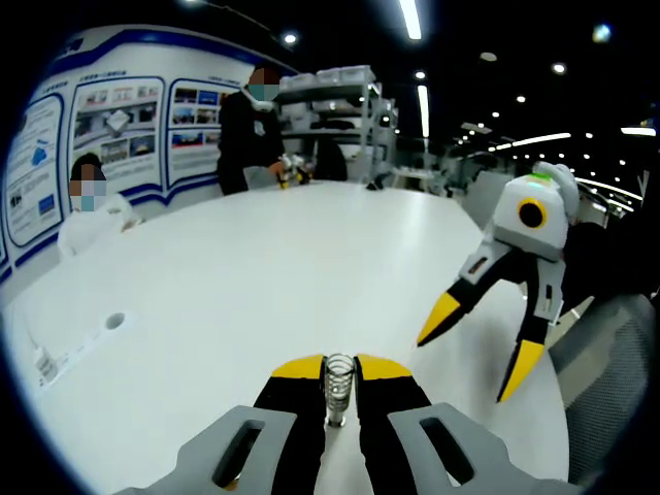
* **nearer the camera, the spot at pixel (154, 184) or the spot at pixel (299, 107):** The spot at pixel (154, 184)
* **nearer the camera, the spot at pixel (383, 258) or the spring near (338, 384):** The spring near (338, 384)
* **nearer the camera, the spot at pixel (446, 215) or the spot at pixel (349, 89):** The spot at pixel (446, 215)
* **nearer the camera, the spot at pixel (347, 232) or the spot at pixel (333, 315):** The spot at pixel (333, 315)
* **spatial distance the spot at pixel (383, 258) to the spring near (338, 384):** 34.9 centimeters
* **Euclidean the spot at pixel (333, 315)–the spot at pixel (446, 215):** 80.9 centimeters
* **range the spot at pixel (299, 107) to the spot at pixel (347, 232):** 277.0 centimeters
